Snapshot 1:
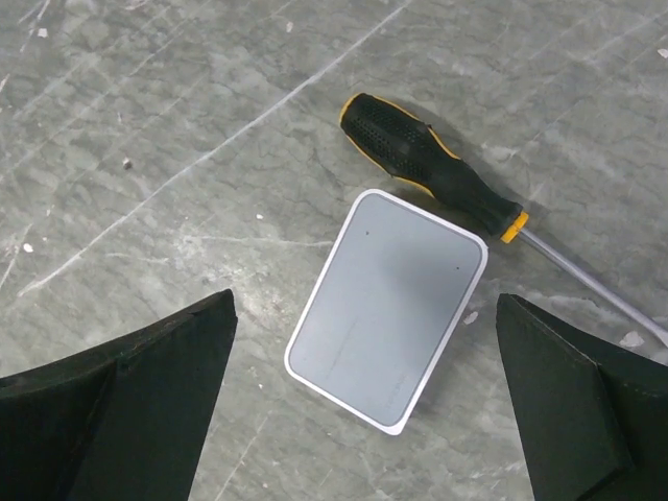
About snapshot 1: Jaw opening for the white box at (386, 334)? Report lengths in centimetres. 7.0 centimetres
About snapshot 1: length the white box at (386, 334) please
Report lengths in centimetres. 10.3 centimetres
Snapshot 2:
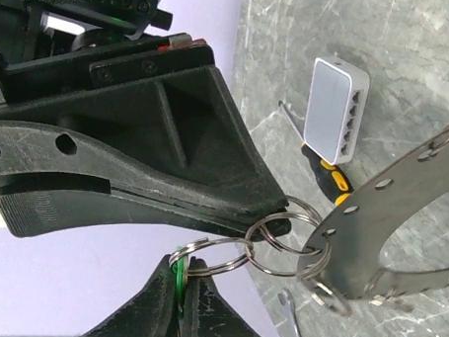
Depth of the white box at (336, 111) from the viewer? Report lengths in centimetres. 45.1 centimetres
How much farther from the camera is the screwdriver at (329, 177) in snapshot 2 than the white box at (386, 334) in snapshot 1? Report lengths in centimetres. 27.2 centimetres
